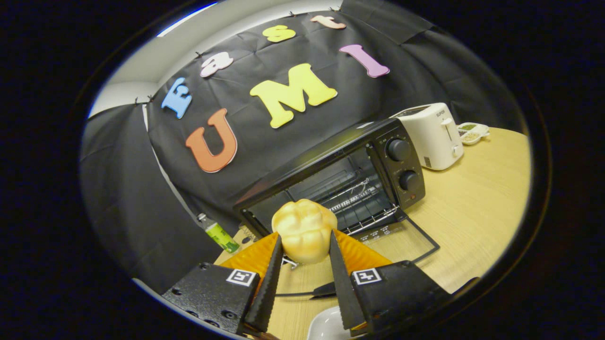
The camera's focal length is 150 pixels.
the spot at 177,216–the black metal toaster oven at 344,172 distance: 87 centimetres
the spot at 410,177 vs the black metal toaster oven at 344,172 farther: the black metal toaster oven at 344,172
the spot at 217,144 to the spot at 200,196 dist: 34 centimetres
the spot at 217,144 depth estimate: 66 centimetres
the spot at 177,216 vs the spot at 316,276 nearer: the spot at 316,276
